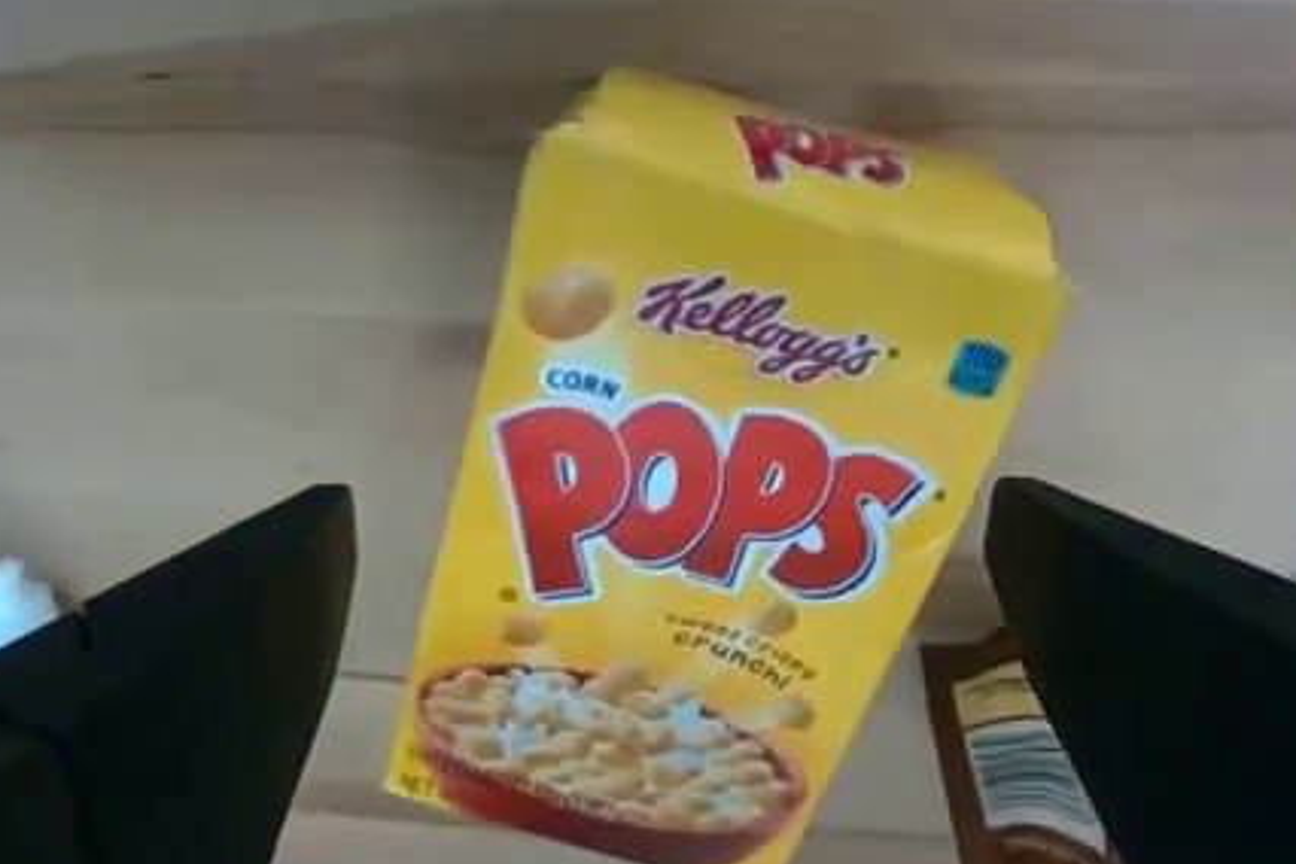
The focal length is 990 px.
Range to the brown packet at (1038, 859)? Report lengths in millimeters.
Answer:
Around 150 millimeters.
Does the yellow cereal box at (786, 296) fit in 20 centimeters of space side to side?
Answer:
Yes
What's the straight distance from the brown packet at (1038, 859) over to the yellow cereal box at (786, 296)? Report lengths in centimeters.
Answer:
approx 9.7 centimeters
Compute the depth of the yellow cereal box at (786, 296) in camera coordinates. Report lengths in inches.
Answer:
Estimated at 5.2 inches.
